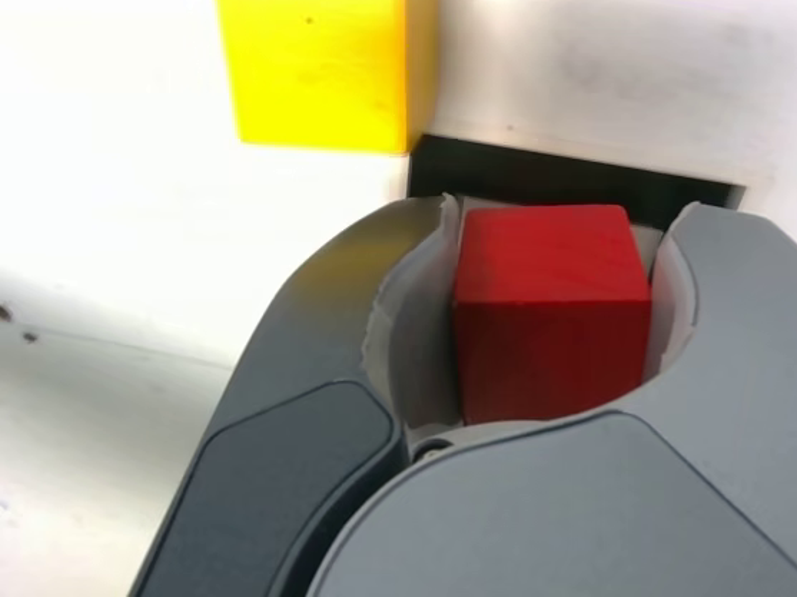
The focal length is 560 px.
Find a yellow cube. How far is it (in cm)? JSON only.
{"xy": [329, 32], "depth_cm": 11.3}
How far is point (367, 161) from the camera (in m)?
0.17
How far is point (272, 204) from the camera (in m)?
0.18
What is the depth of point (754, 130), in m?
0.15
